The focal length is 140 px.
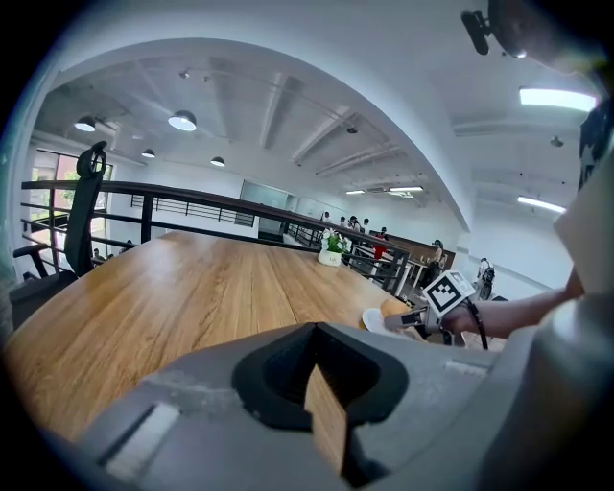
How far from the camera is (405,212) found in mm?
4737

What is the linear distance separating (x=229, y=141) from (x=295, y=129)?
110.93 inches

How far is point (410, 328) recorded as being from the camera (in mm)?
325

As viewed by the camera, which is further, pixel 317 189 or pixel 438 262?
pixel 317 189

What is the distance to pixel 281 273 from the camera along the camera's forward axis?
1.675ft

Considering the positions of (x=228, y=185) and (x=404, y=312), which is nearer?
(x=404, y=312)

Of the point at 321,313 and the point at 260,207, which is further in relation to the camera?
the point at 260,207

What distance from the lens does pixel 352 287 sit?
56.8 centimetres

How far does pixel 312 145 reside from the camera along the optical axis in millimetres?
4271

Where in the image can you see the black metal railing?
[146, 210]

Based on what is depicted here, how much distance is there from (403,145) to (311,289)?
6.159 feet

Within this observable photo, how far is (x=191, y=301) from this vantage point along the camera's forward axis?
235mm

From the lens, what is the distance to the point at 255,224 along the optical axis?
17.187ft

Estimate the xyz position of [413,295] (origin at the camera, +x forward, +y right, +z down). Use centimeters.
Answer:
(295.2, 248.1, 113.9)

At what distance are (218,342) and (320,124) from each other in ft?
15.560

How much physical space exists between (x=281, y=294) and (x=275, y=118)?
5043 millimetres

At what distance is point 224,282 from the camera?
0.344m

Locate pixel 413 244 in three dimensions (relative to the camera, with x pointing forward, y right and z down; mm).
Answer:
(4401, 3546, -152)
